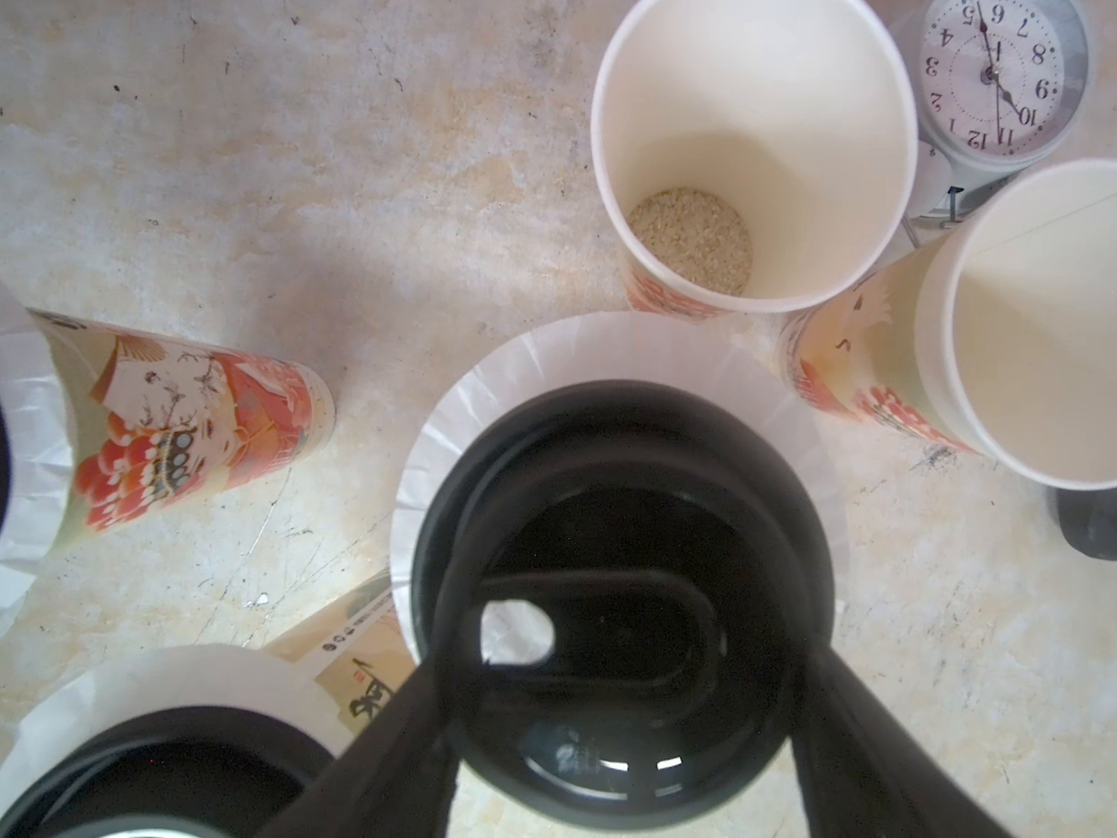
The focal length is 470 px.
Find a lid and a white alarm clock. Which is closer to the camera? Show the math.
Lid: at (620, 510), depth ≈ 8.9 cm
White alarm clock: at (997, 56), depth ≈ 25.6 cm
Comparison: 8.9 < 25.6
Closer: lid
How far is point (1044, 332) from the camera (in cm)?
18.2
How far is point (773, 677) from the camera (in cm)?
8.9
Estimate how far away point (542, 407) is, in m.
0.10
